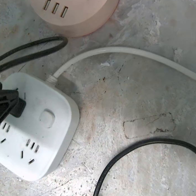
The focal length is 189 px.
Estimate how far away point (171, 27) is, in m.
0.213
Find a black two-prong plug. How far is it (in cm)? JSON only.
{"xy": [17, 108], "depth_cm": 20.8}
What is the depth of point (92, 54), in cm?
23.1
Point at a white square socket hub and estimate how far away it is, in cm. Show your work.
Location: (59, 130)
Opposite edges: (11, 171), (48, 83)
Size in the image = sqrt((48 - 11)^2 + (171 - 83)^2) = 95 px
Actual size: about 9.9 cm
Distance = focal length * actual size / size in the image = 189 * 9.9 / 95 = 19.7 cm
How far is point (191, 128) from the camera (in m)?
0.201
